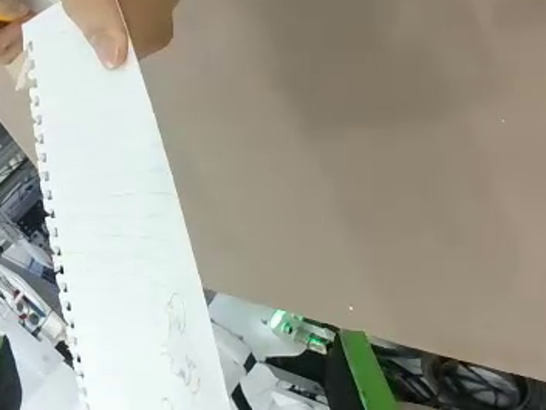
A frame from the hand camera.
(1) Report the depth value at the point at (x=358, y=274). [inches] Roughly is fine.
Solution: ~19 in
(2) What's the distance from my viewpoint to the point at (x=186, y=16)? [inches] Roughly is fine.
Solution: ~14 in
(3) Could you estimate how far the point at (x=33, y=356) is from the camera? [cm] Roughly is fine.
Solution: ~241 cm
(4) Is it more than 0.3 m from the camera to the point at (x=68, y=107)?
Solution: nope
